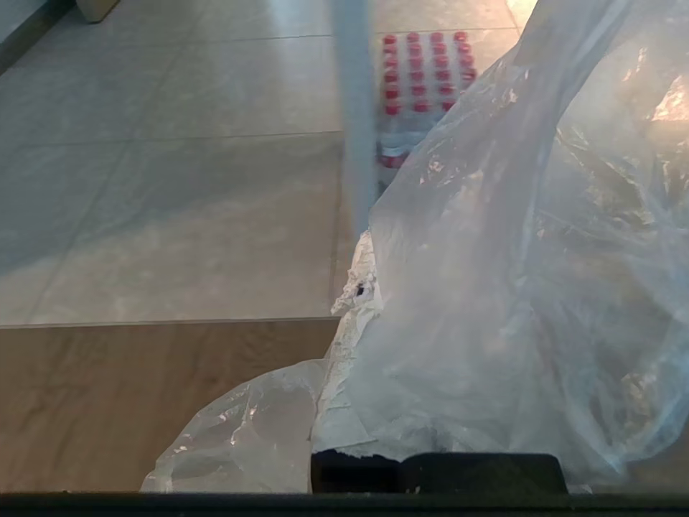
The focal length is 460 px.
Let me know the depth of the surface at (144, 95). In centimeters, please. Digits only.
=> 152.3
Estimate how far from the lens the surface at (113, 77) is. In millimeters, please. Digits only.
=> 1620
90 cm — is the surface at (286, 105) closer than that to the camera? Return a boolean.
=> False
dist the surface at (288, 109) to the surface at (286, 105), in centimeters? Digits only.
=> 2.9
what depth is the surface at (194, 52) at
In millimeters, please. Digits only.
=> 1703
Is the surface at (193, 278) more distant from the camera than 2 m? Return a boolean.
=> False
